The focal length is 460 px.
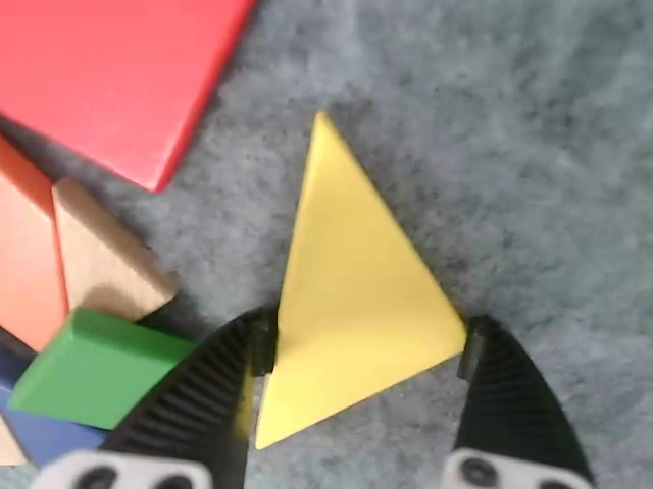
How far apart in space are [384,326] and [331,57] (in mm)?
62

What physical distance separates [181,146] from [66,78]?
2.4cm

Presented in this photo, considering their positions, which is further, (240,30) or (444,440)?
(444,440)

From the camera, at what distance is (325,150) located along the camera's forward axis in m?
0.093

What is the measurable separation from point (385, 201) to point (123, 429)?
0.067 meters

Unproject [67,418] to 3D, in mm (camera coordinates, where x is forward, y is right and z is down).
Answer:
(122, -66, 47)

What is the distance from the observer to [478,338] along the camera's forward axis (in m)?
0.109

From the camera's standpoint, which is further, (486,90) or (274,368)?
(274,368)

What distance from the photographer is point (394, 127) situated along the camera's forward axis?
0.302ft

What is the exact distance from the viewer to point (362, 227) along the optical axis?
99 mm

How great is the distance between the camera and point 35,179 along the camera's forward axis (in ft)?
0.337

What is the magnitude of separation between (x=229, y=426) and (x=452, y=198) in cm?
6.4

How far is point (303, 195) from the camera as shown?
9.9 centimetres

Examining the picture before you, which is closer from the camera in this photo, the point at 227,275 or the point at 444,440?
the point at 227,275

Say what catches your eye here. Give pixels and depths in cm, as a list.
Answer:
- yellow triangle (353, 296): 10.7 cm

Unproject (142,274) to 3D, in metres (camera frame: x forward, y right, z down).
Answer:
(0.109, -0.042, 0.008)

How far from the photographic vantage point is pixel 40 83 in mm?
90

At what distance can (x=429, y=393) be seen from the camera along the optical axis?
0.423 feet
